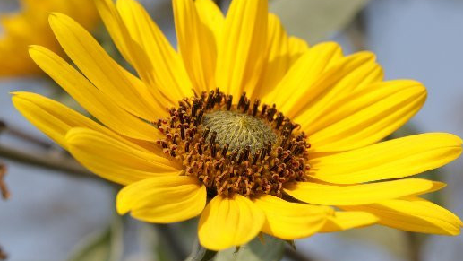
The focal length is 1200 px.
1. Find the depth of the sunflower at 239,125. I need it in centimeters.
21.1 centimetres.
2. Of the background flower at 36,24 and the brown disc florets at 235,144, which one is farther from the camera?
The background flower.
3. Give me the depth of the yellow petal at 361,191. I need it in centimeters.
18.3 centimetres.
